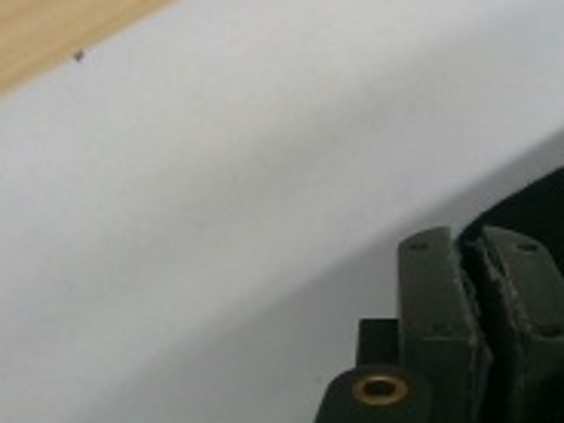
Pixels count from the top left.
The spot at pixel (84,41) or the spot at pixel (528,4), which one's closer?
the spot at pixel (528,4)
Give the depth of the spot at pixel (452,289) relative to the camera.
8.9 cm
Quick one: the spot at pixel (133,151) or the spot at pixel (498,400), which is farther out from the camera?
the spot at pixel (133,151)
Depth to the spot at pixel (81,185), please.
20.4 cm
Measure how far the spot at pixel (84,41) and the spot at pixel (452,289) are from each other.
20.2 cm
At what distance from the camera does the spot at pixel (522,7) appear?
20.3 cm
